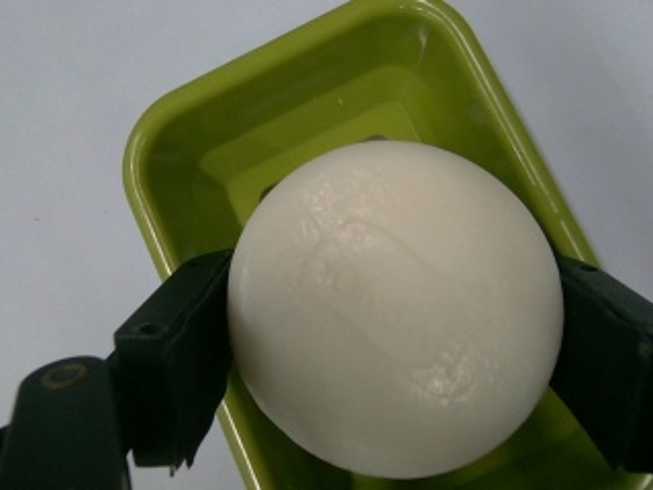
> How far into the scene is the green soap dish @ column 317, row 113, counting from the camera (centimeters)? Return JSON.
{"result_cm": 12.7}
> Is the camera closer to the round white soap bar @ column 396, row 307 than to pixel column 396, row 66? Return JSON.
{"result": true}
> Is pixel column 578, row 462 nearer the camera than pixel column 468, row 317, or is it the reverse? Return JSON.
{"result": "pixel column 468, row 317"}
